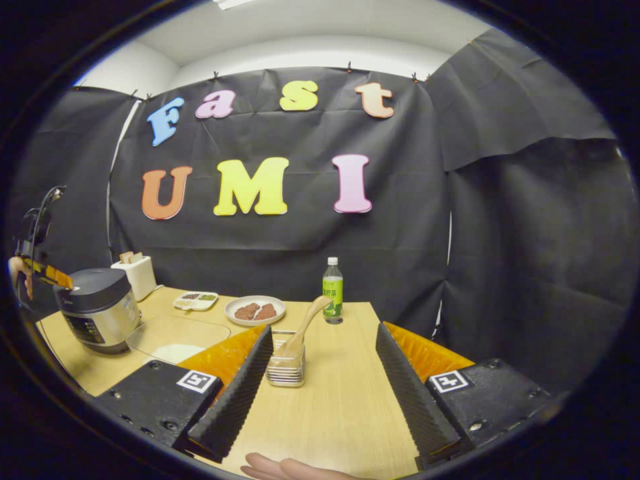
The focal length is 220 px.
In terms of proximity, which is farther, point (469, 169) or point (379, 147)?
point (379, 147)

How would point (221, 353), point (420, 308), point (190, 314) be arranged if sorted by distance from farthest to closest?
point (420, 308) → point (190, 314) → point (221, 353)

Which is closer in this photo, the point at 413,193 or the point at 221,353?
the point at 221,353

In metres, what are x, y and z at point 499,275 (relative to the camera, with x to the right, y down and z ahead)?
(0.678, 0.146, 0.585)

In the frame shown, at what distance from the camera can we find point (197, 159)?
0.876 metres

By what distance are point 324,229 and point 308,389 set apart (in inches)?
29.12

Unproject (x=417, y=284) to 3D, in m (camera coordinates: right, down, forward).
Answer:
(0.467, 0.240, 0.931)

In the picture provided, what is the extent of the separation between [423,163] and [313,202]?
586mm

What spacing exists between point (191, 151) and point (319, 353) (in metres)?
1.141

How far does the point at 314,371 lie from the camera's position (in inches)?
14.87

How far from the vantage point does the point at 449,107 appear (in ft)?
2.332

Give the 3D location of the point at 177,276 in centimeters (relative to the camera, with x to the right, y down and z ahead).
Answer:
(-70.9, 20.0, 87.5)

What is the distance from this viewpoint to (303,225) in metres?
0.952

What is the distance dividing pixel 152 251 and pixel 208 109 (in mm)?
914

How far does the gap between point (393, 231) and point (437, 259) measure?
0.273 metres

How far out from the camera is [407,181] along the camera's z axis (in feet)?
2.997

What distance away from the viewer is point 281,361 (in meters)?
0.323

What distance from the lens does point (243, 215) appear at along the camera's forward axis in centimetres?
93.1

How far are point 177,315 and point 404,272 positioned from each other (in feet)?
3.174

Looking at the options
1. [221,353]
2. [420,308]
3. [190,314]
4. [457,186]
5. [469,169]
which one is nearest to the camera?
[221,353]

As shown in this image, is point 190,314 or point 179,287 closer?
point 190,314

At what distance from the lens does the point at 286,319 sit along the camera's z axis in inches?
24.80

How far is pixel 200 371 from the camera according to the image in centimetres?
7.1
